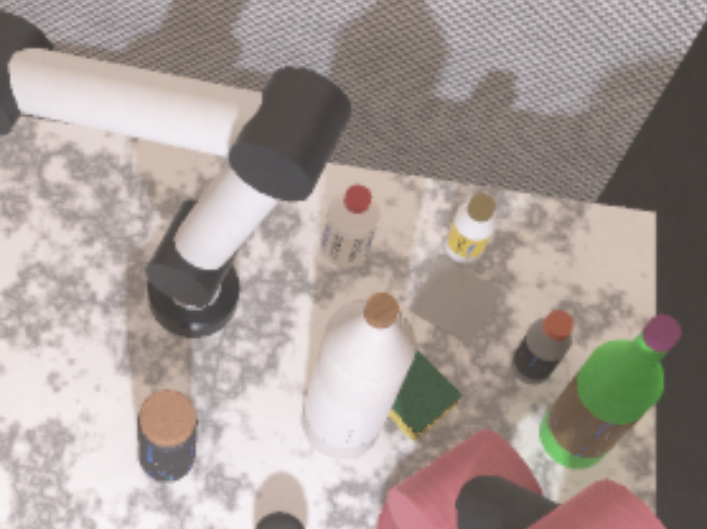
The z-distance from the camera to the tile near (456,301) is 1.58 metres.
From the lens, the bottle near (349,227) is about 1.50 metres away.
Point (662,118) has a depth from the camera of 2.64 metres.
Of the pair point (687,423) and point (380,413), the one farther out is point (687,423).
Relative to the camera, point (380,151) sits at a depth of 1.95 metres.
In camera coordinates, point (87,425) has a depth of 1.45 metres.
